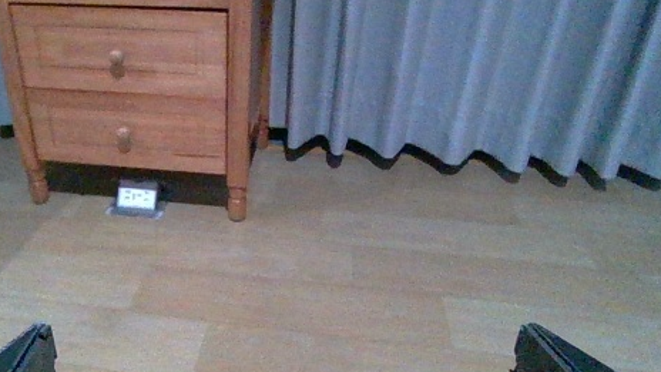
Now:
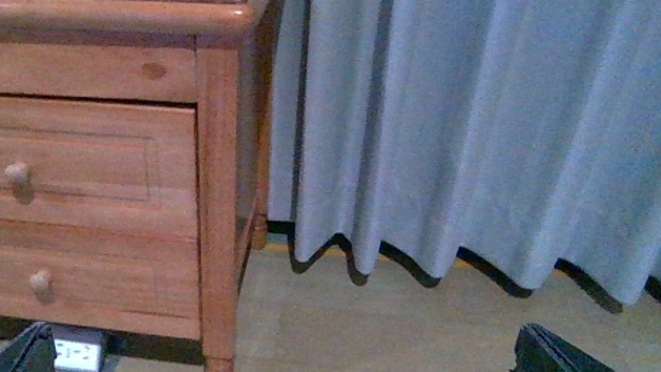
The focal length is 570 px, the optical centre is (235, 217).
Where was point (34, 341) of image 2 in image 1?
on the gripper
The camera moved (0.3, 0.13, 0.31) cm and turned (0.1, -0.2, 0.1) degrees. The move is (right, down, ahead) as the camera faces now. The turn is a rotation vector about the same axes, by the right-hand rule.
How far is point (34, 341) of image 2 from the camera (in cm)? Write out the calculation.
In image 1: it moves with the camera, so can't triangulate
Estimated depth ≈ 9.3 cm
